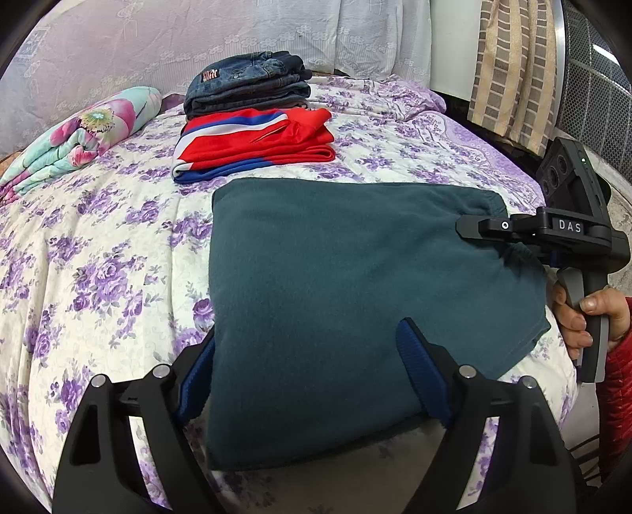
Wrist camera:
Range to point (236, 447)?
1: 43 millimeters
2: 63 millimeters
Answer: 2
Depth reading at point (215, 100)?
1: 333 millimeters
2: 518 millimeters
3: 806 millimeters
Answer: 1
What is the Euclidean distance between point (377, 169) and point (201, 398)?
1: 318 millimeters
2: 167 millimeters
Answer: 1
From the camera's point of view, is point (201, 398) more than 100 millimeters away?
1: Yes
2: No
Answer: 2
